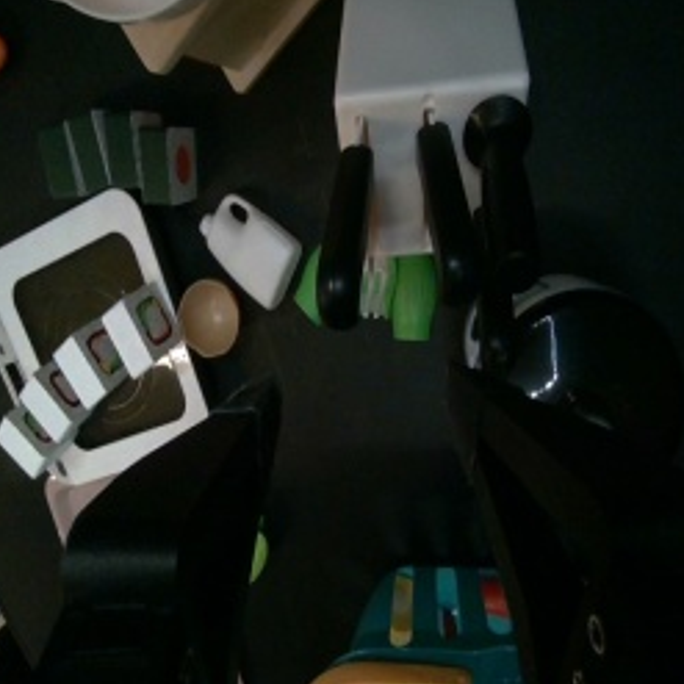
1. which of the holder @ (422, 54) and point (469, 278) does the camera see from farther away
It would be the holder @ (422, 54).
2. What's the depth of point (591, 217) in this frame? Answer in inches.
About 10.6 inches.
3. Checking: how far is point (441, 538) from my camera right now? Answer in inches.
Roughly 13.2 inches.
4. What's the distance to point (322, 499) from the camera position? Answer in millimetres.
It's roughly 348 millimetres from the lens.
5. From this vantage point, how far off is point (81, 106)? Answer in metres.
It's roughly 0.302 metres from the lens.
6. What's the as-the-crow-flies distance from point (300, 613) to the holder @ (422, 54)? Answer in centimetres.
About 34.1 centimetres.
